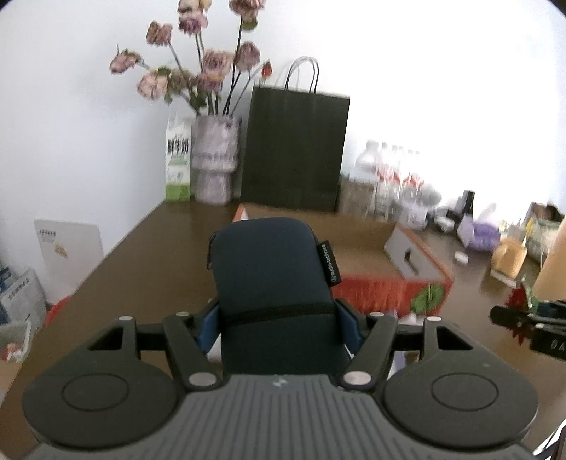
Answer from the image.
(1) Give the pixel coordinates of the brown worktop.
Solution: (159, 248)
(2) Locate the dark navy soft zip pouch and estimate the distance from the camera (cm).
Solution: (272, 280), 12.8 cm
